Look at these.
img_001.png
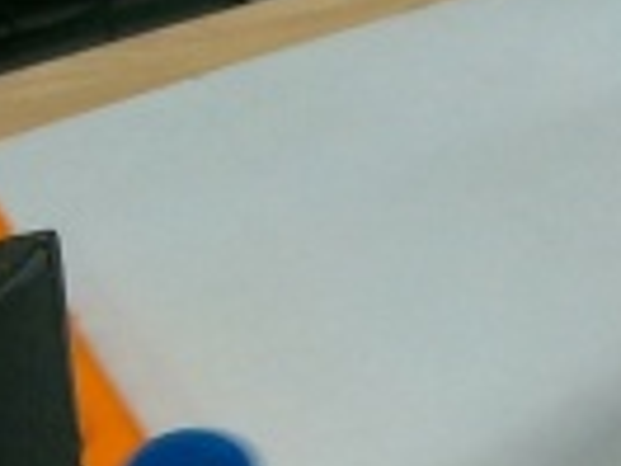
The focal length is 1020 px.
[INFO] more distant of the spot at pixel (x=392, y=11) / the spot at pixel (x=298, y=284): the spot at pixel (x=392, y=11)
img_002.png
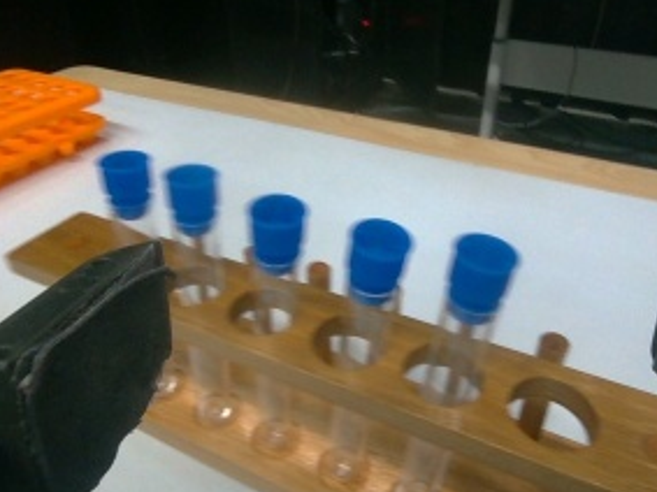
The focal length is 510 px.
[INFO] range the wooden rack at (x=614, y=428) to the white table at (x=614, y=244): 9.2 inches
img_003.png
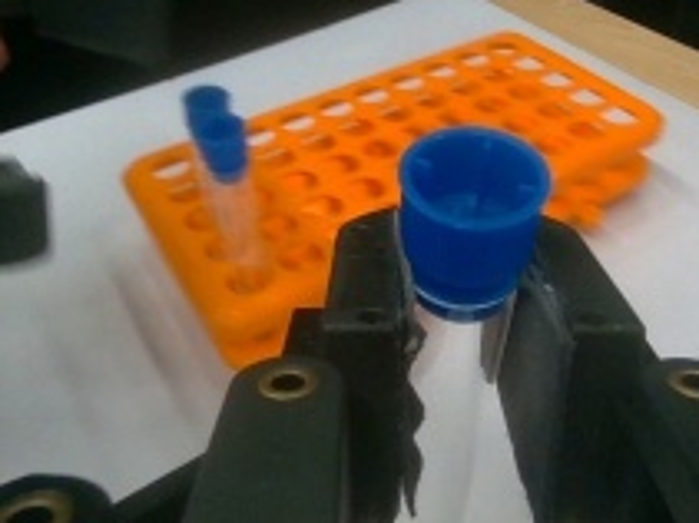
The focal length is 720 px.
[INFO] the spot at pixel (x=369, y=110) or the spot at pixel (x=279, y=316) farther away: the spot at pixel (x=369, y=110)
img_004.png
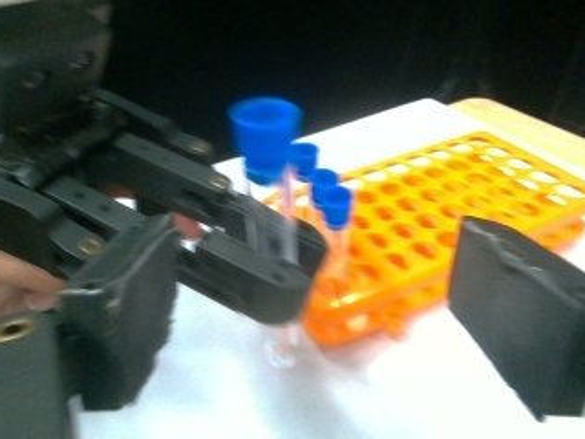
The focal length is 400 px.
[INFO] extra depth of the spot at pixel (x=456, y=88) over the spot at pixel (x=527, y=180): 46.8 inches
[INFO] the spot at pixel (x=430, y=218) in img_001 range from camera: 14.5 inches
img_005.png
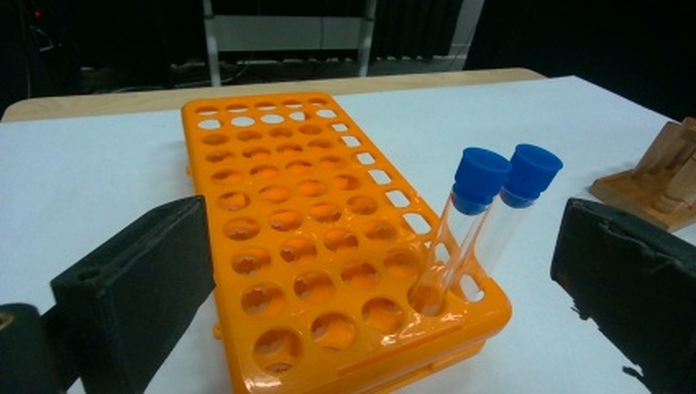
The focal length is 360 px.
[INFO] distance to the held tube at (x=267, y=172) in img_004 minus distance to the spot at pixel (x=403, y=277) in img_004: -5.2 inches
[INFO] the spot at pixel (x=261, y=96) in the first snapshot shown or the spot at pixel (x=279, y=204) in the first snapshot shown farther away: the spot at pixel (x=261, y=96) in the first snapshot shown
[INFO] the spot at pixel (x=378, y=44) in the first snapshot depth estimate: 19.1 inches
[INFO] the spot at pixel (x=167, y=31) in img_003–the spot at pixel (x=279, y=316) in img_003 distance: 4.4 inches
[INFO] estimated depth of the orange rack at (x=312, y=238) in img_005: 7.1 inches
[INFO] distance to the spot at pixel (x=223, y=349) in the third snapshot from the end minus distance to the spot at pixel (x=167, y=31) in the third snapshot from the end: 2.6 inches
